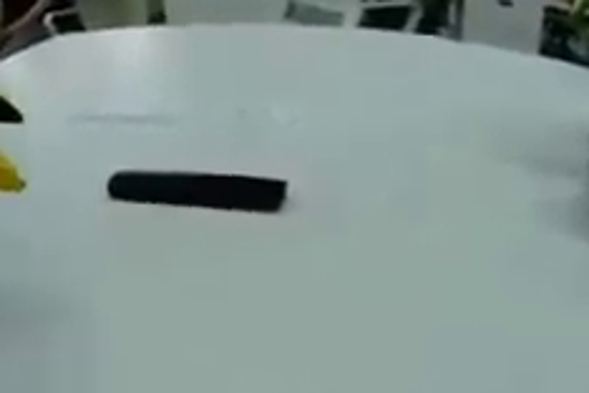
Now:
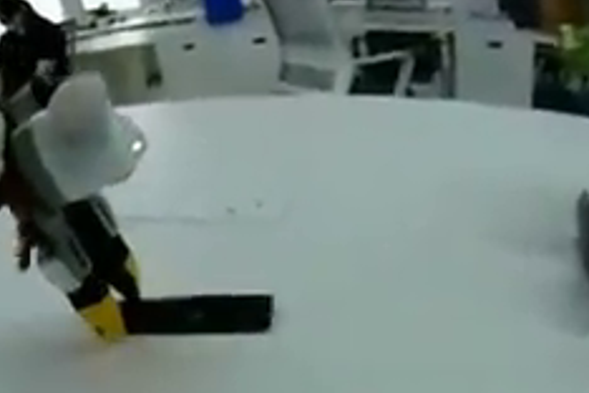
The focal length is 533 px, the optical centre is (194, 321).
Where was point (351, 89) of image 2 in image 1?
[359, 26]
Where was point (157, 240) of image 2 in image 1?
[160, 147]
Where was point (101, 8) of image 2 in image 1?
out of view
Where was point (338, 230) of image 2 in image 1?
[348, 143]
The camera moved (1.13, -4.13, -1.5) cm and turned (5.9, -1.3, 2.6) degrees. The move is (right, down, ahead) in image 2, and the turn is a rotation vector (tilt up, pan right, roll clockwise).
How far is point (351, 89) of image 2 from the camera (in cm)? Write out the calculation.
Same point in image 1: (359, 26)
Lens distortion: too large to triangulate
Depth ≈ 177.6 cm
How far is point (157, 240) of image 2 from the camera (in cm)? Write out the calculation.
Same point in image 1: (160, 147)
Lens distortion: too large to triangulate
Depth ≈ 56.7 cm
